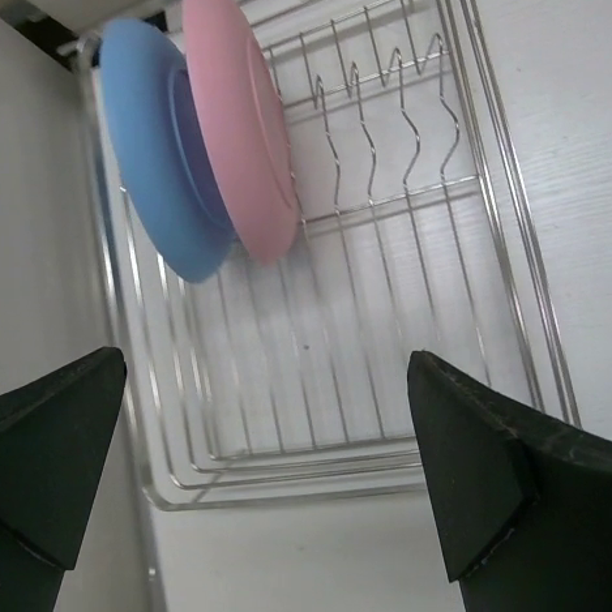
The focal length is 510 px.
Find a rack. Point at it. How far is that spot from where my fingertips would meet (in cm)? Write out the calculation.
Where the fingertips would meet: at (262, 361), depth ≈ 14.9 cm
Rack: at (266, 397), depth ≈ 48.6 cm
Forward = object depth − fingertip depth = 48.6 − 14.9 = 33.7 cm
Right of the fingertips ≈ -0.8 cm
Down from the fingertips ≈ 7.2 cm
Straight-line distance = √(forward² + right² + down²) = √(33.7² + (-0.8)² + 7.2²) = 34.5 cm
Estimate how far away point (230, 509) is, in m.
0.50
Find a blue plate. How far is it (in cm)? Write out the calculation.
Location: (148, 95)
Edges: (124, 20), (199, 281)
Span in pixels = √((199 − 124)² + (281 − 20)²) = 272 px
Actual span ≈ 18.1 cm
Distance = focal length × actual span / span in pixels = 510 × 18.1 / 272 = 33.9 cm
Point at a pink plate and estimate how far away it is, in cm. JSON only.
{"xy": [234, 93], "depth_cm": 29.4}
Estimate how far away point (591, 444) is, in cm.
7.8
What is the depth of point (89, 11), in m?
0.56
